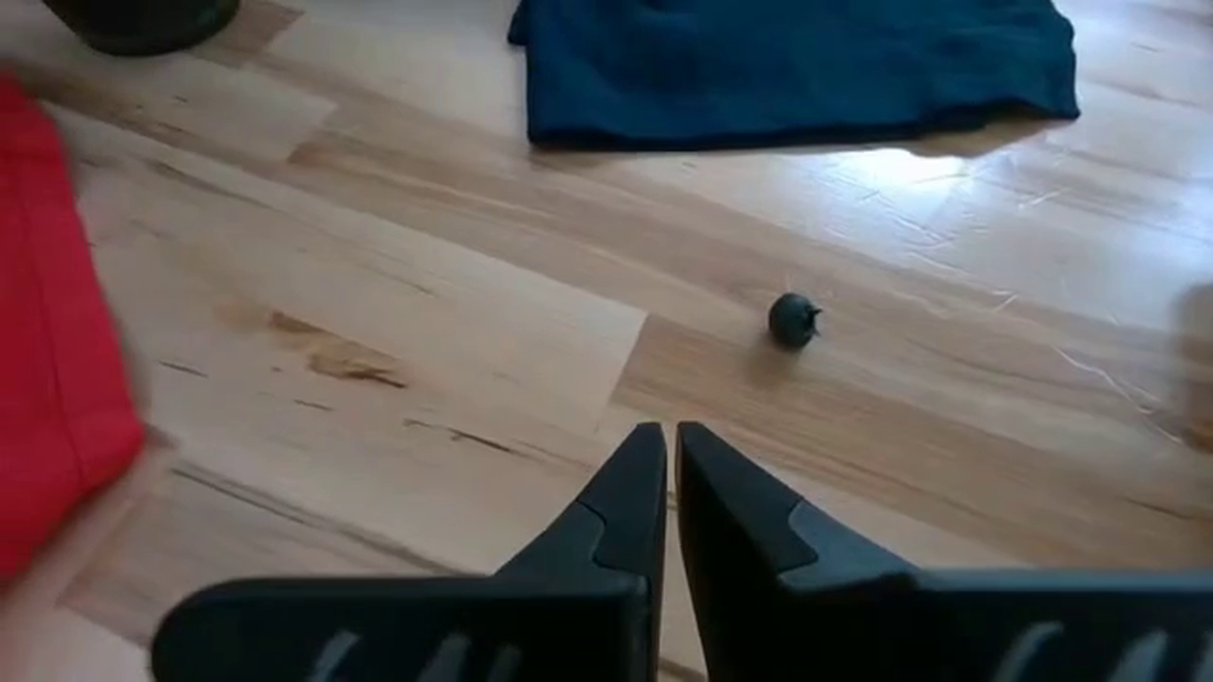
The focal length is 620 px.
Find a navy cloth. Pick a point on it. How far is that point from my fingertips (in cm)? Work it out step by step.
Where the fingertips would meet: at (678, 446), depth ≈ 10.9 cm
Navy cloth: at (796, 69), depth ≈ 24.7 cm
Forward = object depth − fingertip depth = 24.7 − 10.9 = 13.8 cm
Right of the fingertips ≈ 6.1 cm
Down from the fingertips ≈ -12.9 cm
Distance = √(forward² + right² + down²) = √(13.8² + 6.1² + (-12.9)²) = 19.9 cm
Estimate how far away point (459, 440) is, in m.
0.168
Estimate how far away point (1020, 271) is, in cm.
20.3
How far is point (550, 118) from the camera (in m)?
0.222
